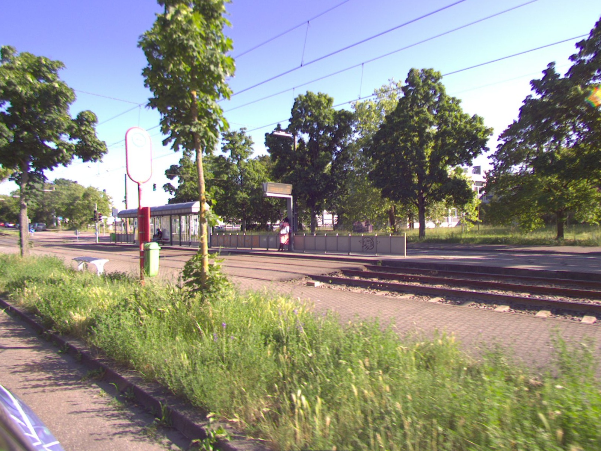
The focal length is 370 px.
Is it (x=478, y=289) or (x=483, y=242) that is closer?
(x=478, y=289)

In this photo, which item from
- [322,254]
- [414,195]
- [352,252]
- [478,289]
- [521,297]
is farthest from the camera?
[414,195]

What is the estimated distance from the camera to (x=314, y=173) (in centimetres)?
3425

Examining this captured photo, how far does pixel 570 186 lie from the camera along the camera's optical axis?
25.8 metres

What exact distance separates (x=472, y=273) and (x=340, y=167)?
25652 mm

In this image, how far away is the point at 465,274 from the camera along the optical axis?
35.5ft

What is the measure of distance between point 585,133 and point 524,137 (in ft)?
11.0

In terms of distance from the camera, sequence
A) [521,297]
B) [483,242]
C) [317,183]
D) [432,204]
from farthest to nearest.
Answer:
[317,183] → [432,204] → [483,242] → [521,297]

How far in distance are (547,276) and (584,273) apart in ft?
2.72

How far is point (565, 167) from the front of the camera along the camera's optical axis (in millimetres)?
20784

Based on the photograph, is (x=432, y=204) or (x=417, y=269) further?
(x=432, y=204)

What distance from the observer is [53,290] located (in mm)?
7216

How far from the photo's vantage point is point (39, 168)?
514 inches

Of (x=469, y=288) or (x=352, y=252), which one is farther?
(x=352, y=252)

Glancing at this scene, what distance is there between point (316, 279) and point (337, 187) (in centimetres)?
2415

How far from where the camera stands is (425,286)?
9.45 metres

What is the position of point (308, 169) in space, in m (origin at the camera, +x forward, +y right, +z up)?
(34.44, 0.76, 4.97)

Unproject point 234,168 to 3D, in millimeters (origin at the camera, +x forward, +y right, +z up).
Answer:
(43812, -7618, 6456)

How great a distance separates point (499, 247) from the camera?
21.7 metres

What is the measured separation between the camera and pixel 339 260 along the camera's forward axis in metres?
14.9

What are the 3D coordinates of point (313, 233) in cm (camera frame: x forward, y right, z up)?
(1834, 65, -41)

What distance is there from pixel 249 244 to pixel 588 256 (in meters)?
16.9

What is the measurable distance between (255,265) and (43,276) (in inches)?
261
